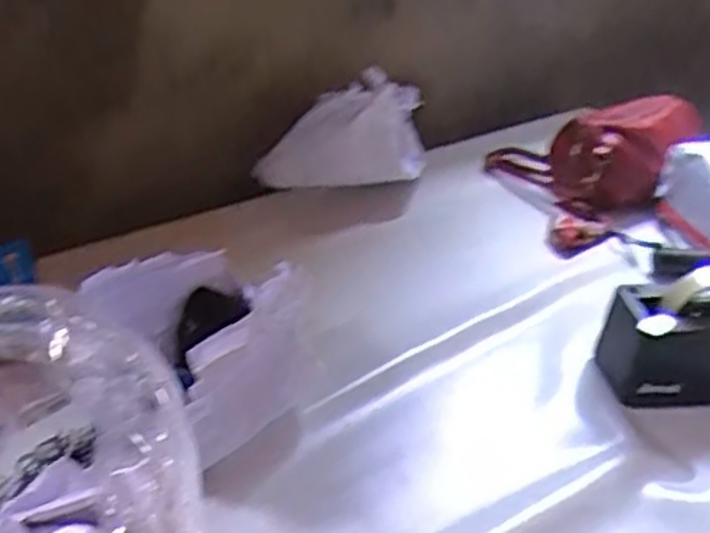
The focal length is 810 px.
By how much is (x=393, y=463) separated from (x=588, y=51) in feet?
2.94

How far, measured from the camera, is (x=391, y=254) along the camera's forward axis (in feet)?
3.04

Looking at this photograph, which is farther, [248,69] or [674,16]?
[674,16]

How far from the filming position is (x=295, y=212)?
3.125 ft

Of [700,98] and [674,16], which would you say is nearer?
[674,16]

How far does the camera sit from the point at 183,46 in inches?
36.27

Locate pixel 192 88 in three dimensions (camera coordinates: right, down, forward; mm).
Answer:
(-203, -222, 1018)

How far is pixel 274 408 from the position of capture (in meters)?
0.63

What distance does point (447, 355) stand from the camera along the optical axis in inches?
30.64

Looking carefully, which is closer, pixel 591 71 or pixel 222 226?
pixel 222 226

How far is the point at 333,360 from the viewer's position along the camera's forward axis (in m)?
0.74

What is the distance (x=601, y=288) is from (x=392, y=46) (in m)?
0.42

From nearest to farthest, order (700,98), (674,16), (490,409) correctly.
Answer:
(490,409) → (674,16) → (700,98)

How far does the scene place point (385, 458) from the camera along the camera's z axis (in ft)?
2.18

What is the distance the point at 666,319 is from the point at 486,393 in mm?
174

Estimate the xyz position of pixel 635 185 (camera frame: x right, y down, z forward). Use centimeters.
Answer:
(35.0, -10.1, 100.8)

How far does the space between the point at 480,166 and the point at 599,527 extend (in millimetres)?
565

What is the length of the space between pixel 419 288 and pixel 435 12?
0.40m

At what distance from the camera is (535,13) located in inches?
50.02

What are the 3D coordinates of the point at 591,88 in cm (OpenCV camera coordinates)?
(40.2, -30.3, 138.1)

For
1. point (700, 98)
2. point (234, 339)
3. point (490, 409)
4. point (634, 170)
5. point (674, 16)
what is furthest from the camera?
point (700, 98)

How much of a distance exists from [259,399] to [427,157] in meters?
0.52

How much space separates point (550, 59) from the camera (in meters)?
1.26
